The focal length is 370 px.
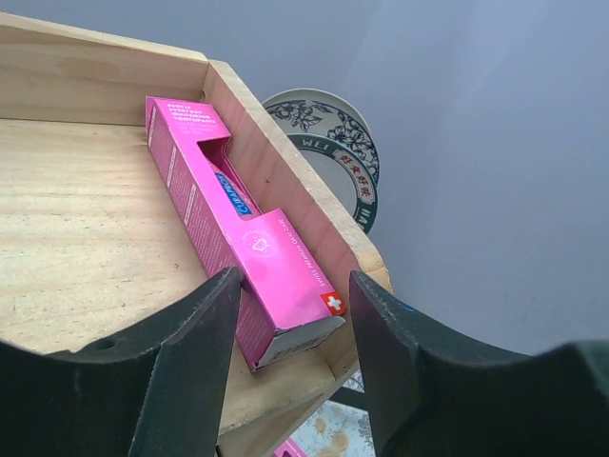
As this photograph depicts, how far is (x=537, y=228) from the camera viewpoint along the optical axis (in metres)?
0.654

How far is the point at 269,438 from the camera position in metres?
0.230

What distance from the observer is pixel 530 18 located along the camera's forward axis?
1.876ft

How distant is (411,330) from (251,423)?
91 millimetres

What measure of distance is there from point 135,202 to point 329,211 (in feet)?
0.341

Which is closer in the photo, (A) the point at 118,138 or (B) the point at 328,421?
(A) the point at 118,138

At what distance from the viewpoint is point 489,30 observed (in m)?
0.610

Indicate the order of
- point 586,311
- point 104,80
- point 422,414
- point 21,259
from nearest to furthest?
point 422,414, point 21,259, point 104,80, point 586,311

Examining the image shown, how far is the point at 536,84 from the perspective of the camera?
59.1 cm

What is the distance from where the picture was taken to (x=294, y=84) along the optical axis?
0.693 meters

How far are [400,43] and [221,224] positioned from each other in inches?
26.97

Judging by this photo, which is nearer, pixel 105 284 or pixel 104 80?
pixel 105 284

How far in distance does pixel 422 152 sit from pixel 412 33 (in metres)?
0.219

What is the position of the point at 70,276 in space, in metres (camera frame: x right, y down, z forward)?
(-0.093, 0.018, 0.153)

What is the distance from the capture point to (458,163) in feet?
2.311

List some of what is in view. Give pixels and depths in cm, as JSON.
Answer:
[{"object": "shelf", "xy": [85, 219], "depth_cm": 17.5}]

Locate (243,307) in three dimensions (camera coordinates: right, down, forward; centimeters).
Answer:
(-2.2, 3.1, 15.2)

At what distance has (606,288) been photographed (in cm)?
61.7
